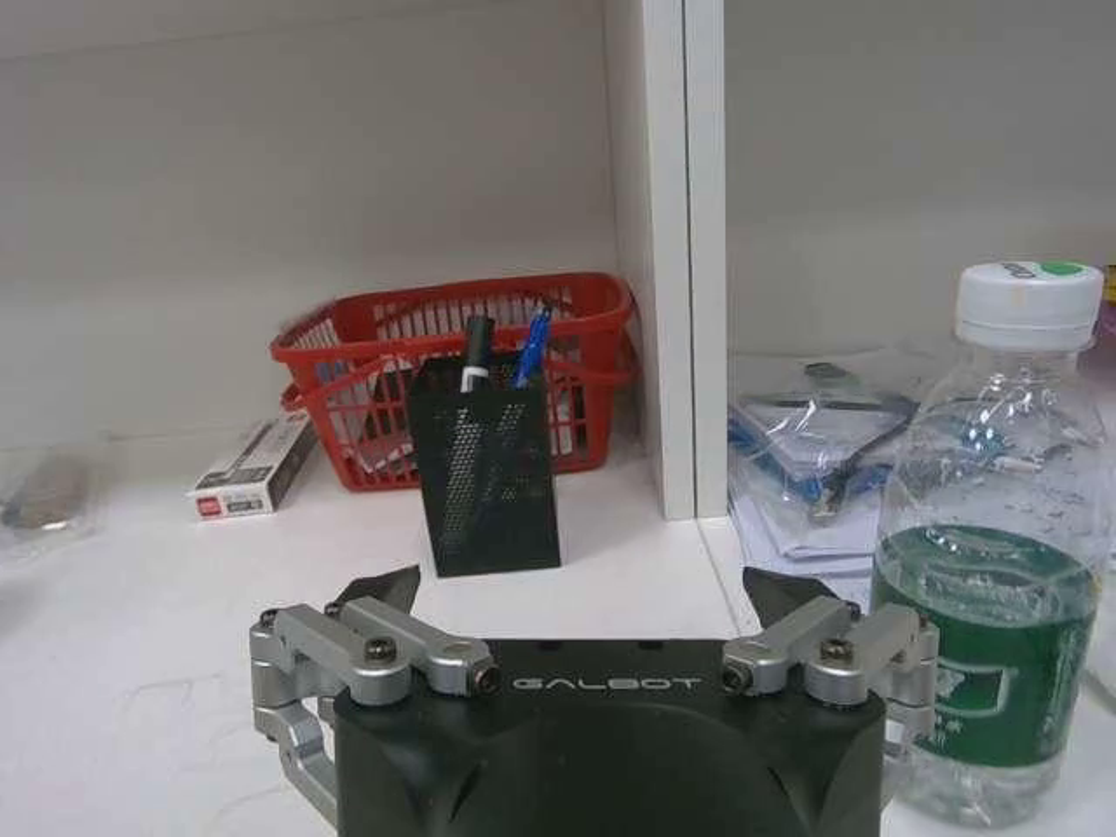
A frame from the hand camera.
I'd like to know the width of the black pen holder. In centimetres, please.

6.9 cm

How far is the black pen holder near column 482, row 440 from the blue pen near column 541, row 323 (centimetres)?

7.8 cm

